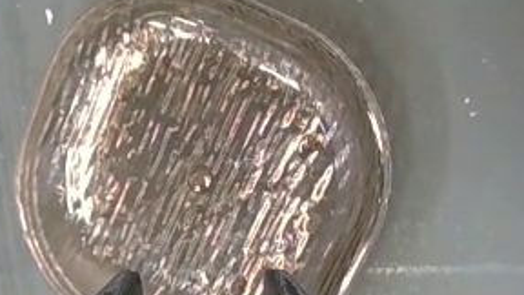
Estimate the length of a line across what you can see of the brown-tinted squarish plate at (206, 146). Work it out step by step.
Real size ~ 14.4 cm
Edge pixels: (39, 100), (361, 261)
Size in the image = sqrt((361 - 39)**2 + (261 - 100)**2) = 360 px
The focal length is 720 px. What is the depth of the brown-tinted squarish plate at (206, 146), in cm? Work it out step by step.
Distance = focal length * real size / size in the image = 720 * 14.4 / 360 = 28.8 cm
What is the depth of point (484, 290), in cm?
25.8
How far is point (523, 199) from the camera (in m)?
0.25
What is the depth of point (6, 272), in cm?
34.3
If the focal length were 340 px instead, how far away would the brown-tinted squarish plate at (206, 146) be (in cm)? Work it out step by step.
Distance = focal length * real size / size in the image = 340 * 14.4 / 360 = 13.6 cm
